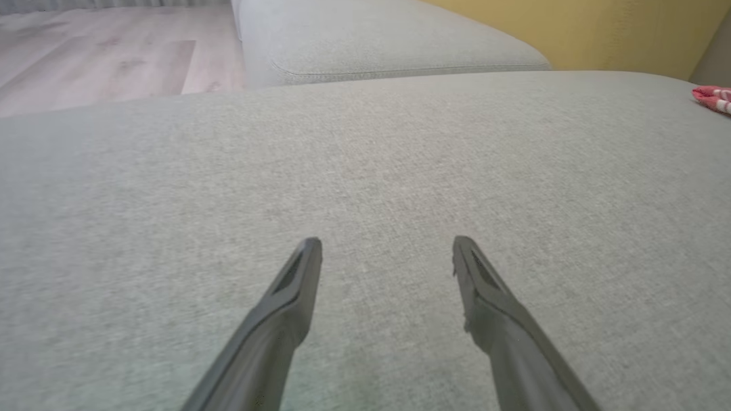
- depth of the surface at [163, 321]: 11.6 cm
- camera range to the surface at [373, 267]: 13.6 cm
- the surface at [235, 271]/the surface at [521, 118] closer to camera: the surface at [235, 271]
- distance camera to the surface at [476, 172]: 18.9 cm
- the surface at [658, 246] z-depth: 15.0 cm
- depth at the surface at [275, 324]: 7.4 cm
